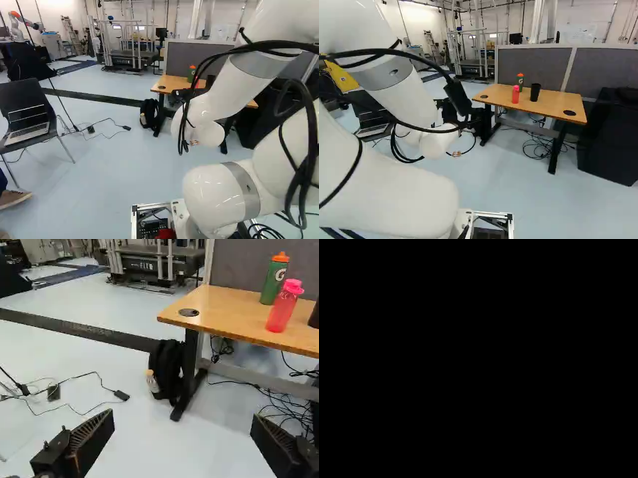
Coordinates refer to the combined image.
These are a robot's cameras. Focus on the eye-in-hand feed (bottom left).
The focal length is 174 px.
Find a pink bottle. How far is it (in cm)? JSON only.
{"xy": [285, 306], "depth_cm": 59.5}
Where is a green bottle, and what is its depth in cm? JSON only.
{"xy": [275, 281], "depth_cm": 81.2}
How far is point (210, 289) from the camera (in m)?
1.053
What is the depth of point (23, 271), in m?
4.337
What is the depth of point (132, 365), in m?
1.616
